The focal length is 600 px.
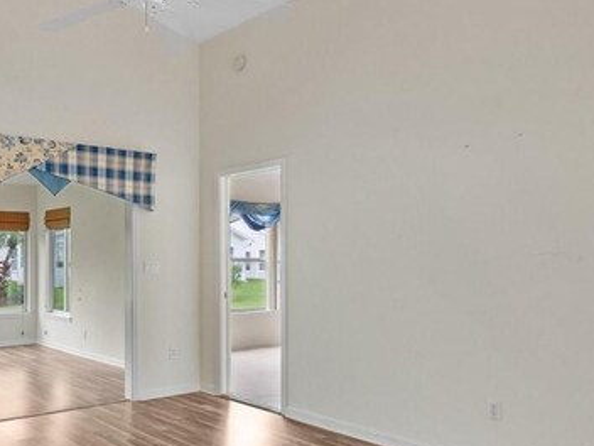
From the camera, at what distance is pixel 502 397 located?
3860mm

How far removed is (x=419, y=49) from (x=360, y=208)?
3.84 ft

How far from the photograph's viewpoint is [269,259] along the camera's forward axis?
9.12 meters

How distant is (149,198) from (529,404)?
3.53 m

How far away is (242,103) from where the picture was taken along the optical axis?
560 centimetres

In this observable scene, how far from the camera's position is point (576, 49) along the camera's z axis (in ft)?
12.1

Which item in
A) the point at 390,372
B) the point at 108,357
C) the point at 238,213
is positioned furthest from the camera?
the point at 238,213

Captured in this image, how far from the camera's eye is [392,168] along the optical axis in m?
4.47

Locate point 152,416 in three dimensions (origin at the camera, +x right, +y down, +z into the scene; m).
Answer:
(-1.22, 1.63, 4.87)

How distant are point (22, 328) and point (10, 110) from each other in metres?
4.85

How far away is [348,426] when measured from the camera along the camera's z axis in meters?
4.62

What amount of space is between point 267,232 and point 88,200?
108 inches

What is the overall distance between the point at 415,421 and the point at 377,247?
1238 millimetres

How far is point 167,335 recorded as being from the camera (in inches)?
223

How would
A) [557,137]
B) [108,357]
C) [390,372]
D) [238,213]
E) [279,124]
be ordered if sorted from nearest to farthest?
1. [557,137]
2. [390,372]
3. [279,124]
4. [108,357]
5. [238,213]

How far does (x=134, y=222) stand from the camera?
5.47 m

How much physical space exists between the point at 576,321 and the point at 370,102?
203 centimetres

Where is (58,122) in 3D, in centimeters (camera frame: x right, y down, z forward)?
(-207, -88, 498)

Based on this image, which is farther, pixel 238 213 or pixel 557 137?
pixel 238 213

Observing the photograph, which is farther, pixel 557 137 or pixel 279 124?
pixel 279 124

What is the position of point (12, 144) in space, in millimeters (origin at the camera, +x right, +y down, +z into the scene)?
(-2317, -648, 4622)

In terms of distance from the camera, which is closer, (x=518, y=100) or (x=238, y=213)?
(x=518, y=100)

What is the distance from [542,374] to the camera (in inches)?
146
